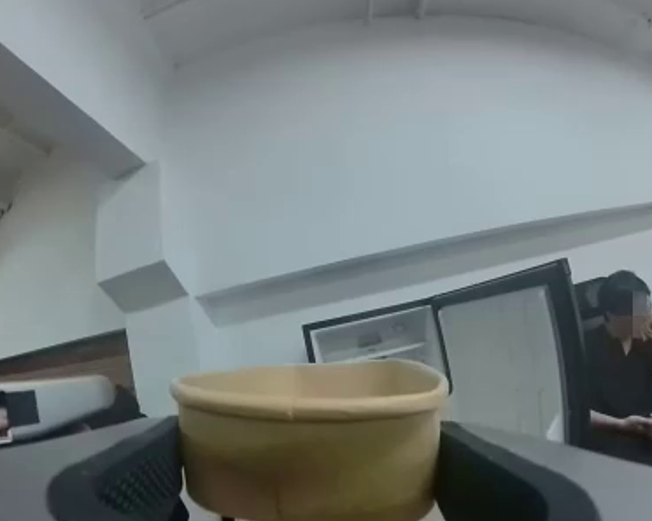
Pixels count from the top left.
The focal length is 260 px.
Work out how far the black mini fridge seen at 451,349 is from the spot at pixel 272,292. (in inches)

Approx. 33 inches.

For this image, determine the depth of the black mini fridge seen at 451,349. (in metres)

Approx. 0.65 metres.

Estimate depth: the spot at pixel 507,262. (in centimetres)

Approx. 118 centimetres.

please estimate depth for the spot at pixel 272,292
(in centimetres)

Approx. 123 centimetres.

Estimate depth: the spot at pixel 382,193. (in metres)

Approx. 1.15 metres.

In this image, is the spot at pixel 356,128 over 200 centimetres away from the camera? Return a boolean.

False

